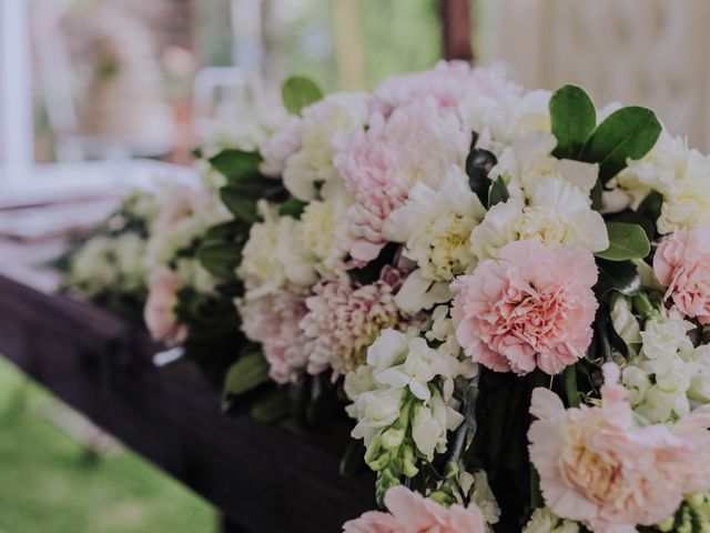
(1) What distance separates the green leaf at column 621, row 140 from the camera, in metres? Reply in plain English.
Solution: In camera coordinates, the green leaf at column 621, row 140 has a depth of 0.657 m.
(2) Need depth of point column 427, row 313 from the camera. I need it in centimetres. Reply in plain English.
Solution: From the lens, point column 427, row 313 is about 66.2 cm away.
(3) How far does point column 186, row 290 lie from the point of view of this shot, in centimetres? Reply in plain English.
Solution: Seen from the camera, point column 186, row 290 lies at a depth of 86.8 cm.
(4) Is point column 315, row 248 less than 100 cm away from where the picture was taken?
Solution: yes
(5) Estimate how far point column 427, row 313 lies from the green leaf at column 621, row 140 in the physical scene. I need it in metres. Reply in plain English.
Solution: Point column 427, row 313 lies at a distance from the green leaf at column 621, row 140 of about 0.135 m.
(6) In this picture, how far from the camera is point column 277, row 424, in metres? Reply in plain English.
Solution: The camera sees point column 277, row 424 at a depth of 0.785 m.
